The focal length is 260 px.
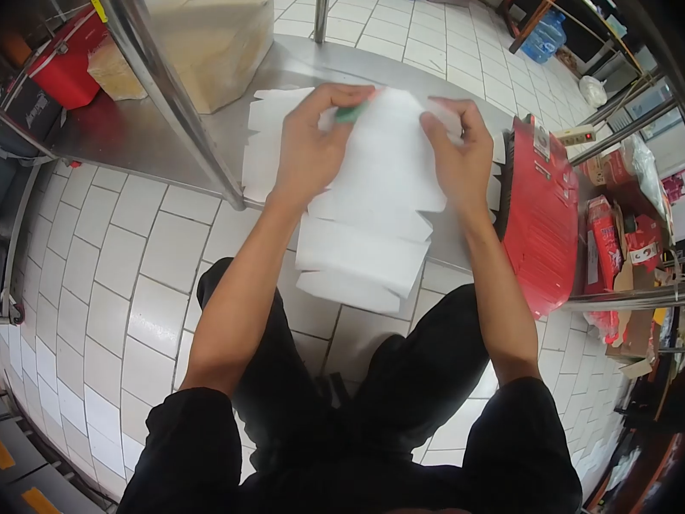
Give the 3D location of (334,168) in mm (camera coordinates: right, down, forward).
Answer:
(-8, -86, 247)

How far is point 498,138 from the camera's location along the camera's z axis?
2.102 ft

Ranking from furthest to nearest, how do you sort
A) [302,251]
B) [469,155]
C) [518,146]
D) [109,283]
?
[109,283]
[518,146]
[302,251]
[469,155]

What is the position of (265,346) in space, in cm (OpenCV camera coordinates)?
(-11.7, 13.8, 37.5)

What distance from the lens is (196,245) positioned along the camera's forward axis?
25.91 inches

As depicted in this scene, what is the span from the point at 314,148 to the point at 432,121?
0.132 metres

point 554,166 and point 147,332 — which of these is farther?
point 147,332

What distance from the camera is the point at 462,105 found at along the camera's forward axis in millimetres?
216

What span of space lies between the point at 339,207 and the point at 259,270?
0.458 ft

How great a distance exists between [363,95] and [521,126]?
1.974 feet

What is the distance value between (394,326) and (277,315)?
1.314ft

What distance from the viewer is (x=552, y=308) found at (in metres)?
0.499

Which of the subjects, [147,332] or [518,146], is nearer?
[518,146]

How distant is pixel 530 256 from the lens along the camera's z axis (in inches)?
18.65

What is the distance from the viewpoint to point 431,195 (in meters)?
0.301

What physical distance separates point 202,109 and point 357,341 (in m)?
0.735

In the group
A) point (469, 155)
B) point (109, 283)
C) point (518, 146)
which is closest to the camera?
point (469, 155)

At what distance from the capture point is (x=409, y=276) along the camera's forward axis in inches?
14.90

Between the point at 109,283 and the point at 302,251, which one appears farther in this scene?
the point at 109,283

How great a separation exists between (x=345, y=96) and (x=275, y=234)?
0.153m

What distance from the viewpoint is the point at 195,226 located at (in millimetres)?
661

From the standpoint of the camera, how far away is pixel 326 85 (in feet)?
0.708

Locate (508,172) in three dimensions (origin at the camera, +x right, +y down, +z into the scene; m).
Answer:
(0.471, -0.234, 0.612)
